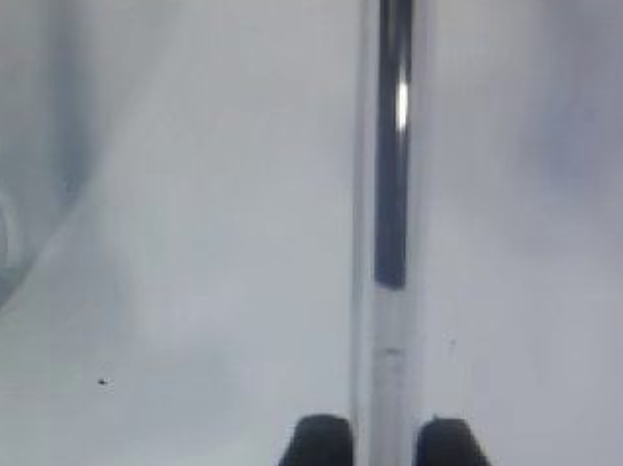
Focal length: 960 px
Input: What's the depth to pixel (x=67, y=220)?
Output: 26.4 centimetres.
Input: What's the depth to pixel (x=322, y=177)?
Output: 26.7 centimetres.
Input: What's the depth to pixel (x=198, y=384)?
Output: 25.8 centimetres.
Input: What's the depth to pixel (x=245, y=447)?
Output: 25.6 centimetres.
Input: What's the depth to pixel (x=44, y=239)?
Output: 26.3 centimetres.
